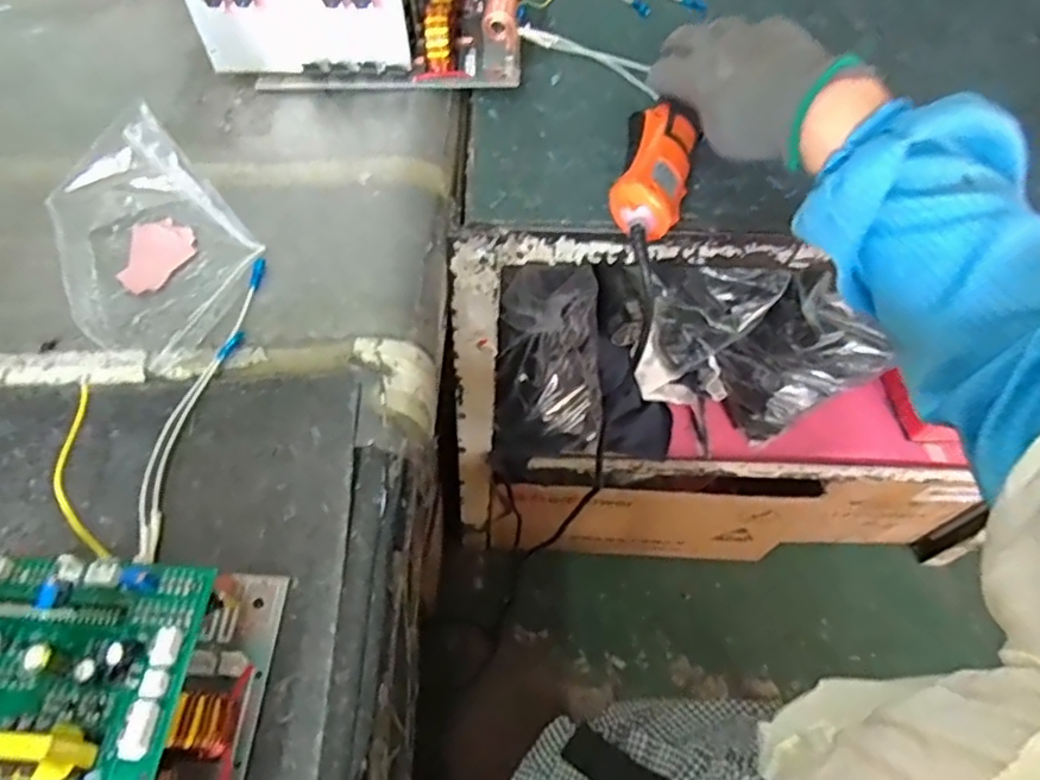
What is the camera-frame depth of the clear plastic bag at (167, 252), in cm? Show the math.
Edge pixels: (81, 162), (225, 338)
Real size across the view ~ 14.7 cm
Size in pixels = sqrt((225 - 81)**2 + (338 - 162)**2) = 227 px
Focal length ~ 670 px
Distance = focal length * real size / size in pixels = 670 * 14.7 / 227 = 43.4 cm
